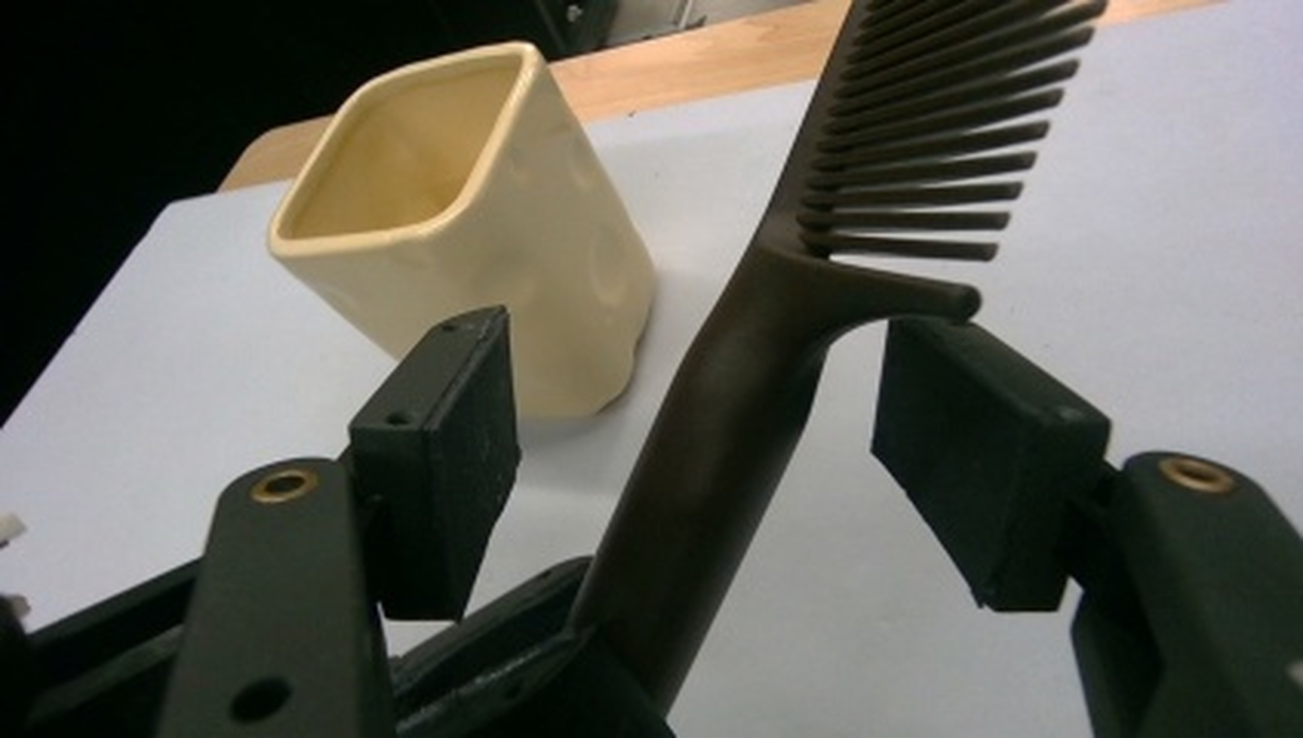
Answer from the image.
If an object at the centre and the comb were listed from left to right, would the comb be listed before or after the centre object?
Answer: After
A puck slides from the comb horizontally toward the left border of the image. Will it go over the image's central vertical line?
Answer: Yes
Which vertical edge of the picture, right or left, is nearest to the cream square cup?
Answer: Left
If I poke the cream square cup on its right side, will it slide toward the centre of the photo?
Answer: No
